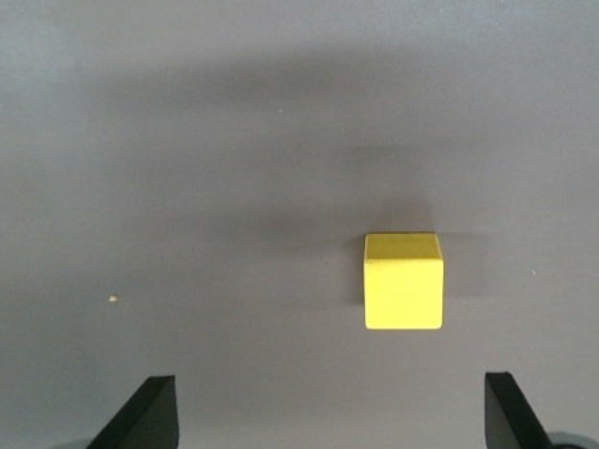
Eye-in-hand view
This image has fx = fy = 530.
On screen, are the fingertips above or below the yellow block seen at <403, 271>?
Below
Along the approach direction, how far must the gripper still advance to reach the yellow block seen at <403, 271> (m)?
Roughly 0.166 m
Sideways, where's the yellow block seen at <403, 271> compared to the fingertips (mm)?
36 mm to the right
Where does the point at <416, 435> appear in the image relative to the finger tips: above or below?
Below
